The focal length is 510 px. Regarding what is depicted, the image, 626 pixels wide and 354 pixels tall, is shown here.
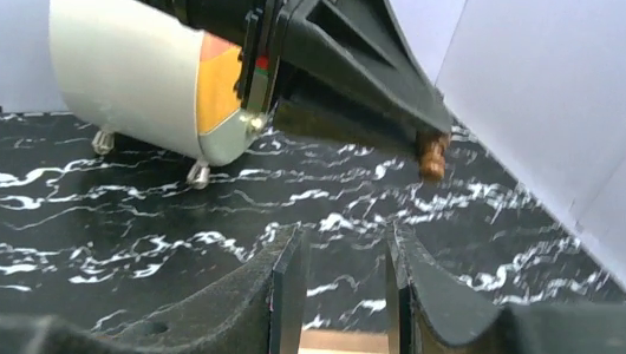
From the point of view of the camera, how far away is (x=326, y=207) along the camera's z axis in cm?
64.6

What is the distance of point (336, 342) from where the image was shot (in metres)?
0.467

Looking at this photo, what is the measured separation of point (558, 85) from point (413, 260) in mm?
735

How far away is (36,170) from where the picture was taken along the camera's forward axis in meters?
0.597

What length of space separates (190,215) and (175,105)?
13.4 centimetres

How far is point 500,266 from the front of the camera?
627mm

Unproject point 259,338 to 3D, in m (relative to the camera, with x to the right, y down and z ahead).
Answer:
(-0.010, 0.030, 0.096)

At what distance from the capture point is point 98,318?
47.2cm

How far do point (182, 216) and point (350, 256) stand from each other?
0.192 metres

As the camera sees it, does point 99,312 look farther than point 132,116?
No

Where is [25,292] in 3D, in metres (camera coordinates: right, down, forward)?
(-0.252, 0.102, 0.480)

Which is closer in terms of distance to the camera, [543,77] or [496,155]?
[543,77]

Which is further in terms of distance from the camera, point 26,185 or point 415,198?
point 415,198

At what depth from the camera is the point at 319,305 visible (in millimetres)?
527

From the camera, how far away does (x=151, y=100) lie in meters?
0.527

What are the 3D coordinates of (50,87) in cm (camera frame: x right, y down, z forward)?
(-35.0, -12.0, 72.7)

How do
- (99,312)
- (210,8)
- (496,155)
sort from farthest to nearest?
1. (496,155)
2. (99,312)
3. (210,8)

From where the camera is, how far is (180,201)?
0.603 m

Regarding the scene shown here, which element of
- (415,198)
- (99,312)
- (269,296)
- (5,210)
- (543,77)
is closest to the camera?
(269,296)

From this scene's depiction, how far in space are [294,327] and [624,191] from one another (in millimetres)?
676

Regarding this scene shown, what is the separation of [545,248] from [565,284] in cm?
6.3

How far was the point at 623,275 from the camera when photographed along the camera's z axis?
25.83 inches

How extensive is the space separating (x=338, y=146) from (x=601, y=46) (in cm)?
39.6
